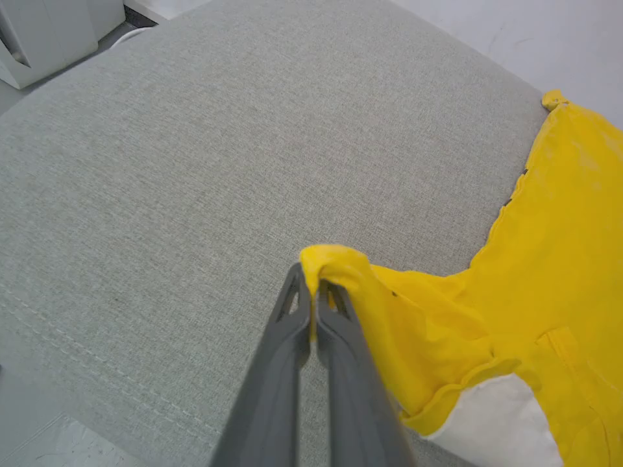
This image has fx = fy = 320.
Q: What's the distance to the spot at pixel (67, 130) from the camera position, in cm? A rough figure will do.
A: 20
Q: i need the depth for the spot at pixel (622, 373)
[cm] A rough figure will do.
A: 18
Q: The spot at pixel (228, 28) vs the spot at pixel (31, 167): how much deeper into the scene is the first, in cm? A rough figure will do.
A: 9
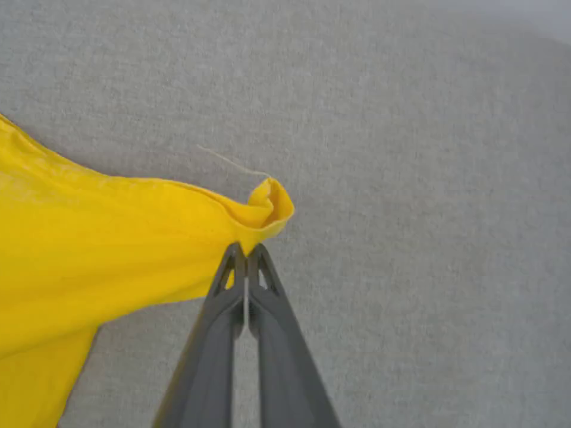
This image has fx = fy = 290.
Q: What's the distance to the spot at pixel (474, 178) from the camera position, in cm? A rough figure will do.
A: 25
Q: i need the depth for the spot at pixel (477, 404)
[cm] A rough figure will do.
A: 22
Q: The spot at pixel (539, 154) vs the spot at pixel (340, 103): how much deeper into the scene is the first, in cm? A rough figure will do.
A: 4
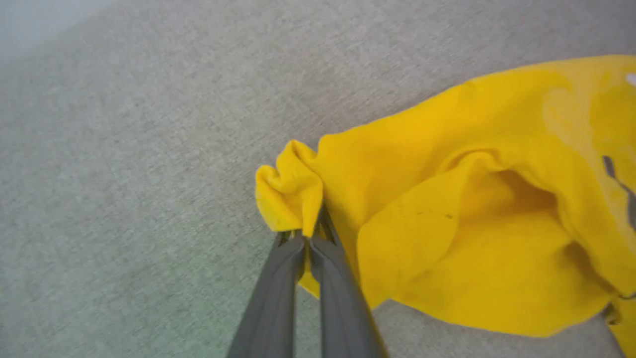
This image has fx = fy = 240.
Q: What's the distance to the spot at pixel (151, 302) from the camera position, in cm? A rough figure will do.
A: 10
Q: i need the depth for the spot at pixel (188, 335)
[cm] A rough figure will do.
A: 10
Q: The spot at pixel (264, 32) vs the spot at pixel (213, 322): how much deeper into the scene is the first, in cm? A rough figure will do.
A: 5
